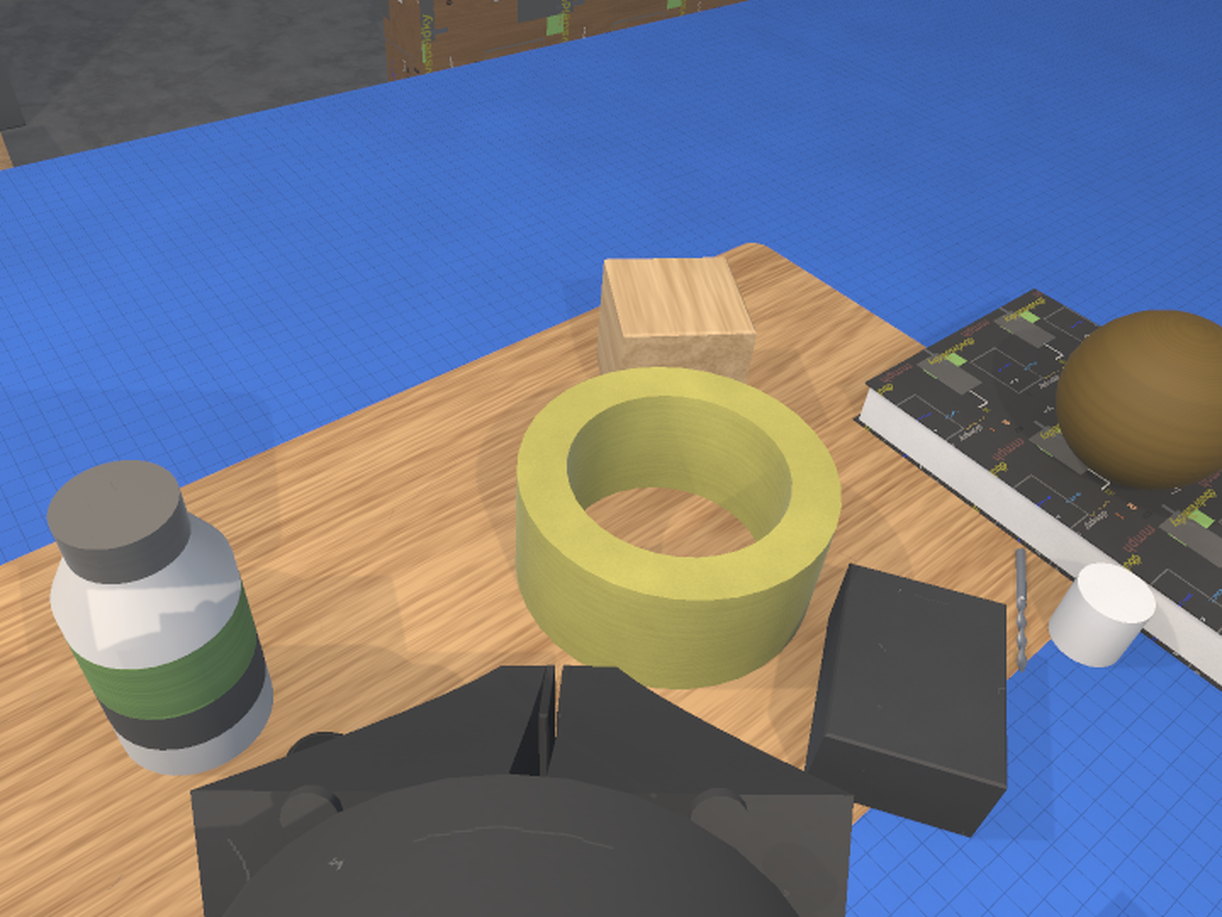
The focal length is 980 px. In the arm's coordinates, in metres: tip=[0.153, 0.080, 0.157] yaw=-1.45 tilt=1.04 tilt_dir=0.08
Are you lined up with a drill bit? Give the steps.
Drill bit: pixel (1020, 607)
Going straight down, the gripper lands: below the picture
Gap right in the picture ≈ 0.167 m
Gap up in the picture ≈ 0.140 m
Picture right, in the arm's axes = (cos(yaw), sin(yaw)) = (cos(-1.45), sin(-1.45)) = (0.121, -0.993)
Picture up, in the arm's axes = (-sin(yaw), cos(yaw)) = (0.993, 0.121)
Move = gap right · picture right + gap up · picture up = 0.167 · (0.121, -0.993) + 0.140 · (0.993, 0.121) = (0.159, -0.149) m
Goal = tip + move = (0.153, 0.080) + (0.159, -0.149) = (0.312, -0.069) m
Length of the move = √(0.159² + (-0.149)²) = 0.218 m
Lined up (within 0.02 m)? 0.218 ≥ 0.02, so no
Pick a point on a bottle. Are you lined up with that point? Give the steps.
Bottle: pixel (158, 618)
Going straight down, the gripper lands: below the picture
Gap right in the picture ≈ -0.100 m
Gap up in the picture ≈ 0.067 m
Picture right, in the arm's axes = (cos(yaw), sin(yaw)) = (cos(-1.45), sin(-1.45)) = (0.121, -0.993)
Picture up, in the arm's axes = (-sin(yaw), cos(yaw)) = (0.993, 0.121)
Move = gap right · picture right + gap up · picture up = -0.100 · (0.121, -0.993) + 0.067 · (0.993, 0.121) = (0.054, 0.107) m
Goal = tip + move = (0.153, 0.080) + (0.054, 0.107) = (0.207, 0.187) m
Length of the move = √(0.054² + 0.107²) = 0.120 m
Lined up (within 0.02 m)? 0.120 ≥ 0.02, so no
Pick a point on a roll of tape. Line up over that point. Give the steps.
Roll of tape: pixel (661, 595)
Going straight down, the gripper lands: below the picture
Gap right in the picture ≈ 0.029 m
Gap up in the picture ≈ 0.100 m
Picture right, in the arm's axes = (cos(yaw), sin(yaw)) = (cos(-1.45), sin(-1.45)) = (0.121, -0.993)
Picture up, in the arm's axes = (-sin(yaw), cos(yaw)) = (0.993, 0.121)
Move = gap right · picture right + gap up · picture up = 0.029 · (0.121, -0.993) + 0.100 · (0.993, 0.121) = (0.103, -0.017) m
Goal = tip + move = (0.153, 0.080) + (0.103, -0.017) = (0.256, 0.063) m
Length of the move = √(0.103² + (-0.017)²) = 0.104 m
Lined up already (within 0.02 m)? 0.104 ≥ 0.02, so no
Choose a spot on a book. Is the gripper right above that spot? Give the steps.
Book: pixel (1039, 486)
Going straight down, the gripper lands: below the picture
Gap right in the picture ≈ 0.180 m
Gap up in the picture ≈ 0.184 m
Picture right, in the arm's axes = (cos(yaw), sin(yaw)) = (cos(-1.45), sin(-1.45)) = (0.121, -0.993)
Picture up, in the arm's axes = (-sin(yaw), cos(yaw)) = (0.993, 0.121)
Move = gap right · picture right + gap up · picture up = 0.180 · (0.121, -0.993) + 0.184 · (0.993, 0.121) = (0.204, -0.156) m
Goal = tip + move = (0.153, 0.080) + (0.204, -0.156) = (0.357, -0.076) m
Length of the move = √(0.204² + (-0.156)²) = 0.257 m
Lined up (within 0.02 m)? 0.257 ≥ 0.02, so no
